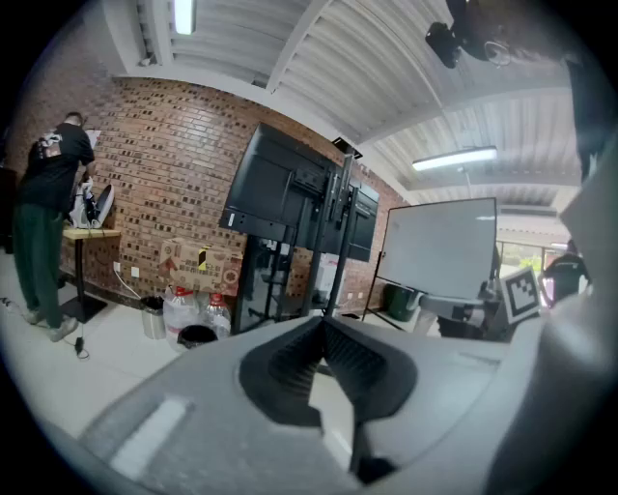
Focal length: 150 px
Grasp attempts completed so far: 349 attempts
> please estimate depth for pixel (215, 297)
about 0.89 m
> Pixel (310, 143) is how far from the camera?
about 1.50 m
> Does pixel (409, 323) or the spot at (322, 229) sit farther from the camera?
pixel (409, 323)
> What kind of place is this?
An indoor workspace or office
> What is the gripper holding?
Nothing that can be seen
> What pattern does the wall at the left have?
It has a brick pattern with many small dark marks.
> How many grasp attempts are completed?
349 grasp attempts have been completed so far.
